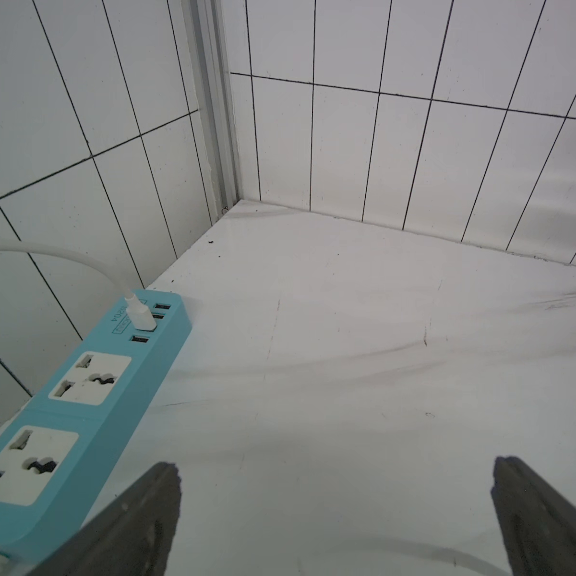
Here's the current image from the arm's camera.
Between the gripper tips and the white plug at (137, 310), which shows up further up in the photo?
The white plug at (137, 310) is further up in the photo.

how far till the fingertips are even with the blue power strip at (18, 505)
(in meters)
Around 0.033 meters to go.

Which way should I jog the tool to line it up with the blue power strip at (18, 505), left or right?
Hmm, left.

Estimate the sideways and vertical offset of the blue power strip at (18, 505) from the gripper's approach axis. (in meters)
Move 0.147 meters left and 0.071 meters down.

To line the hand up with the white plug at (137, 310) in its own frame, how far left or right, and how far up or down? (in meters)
Shift 0.139 meters left and 0.037 meters down.

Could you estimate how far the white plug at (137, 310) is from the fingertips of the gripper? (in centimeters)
It's 20.7 centimeters.

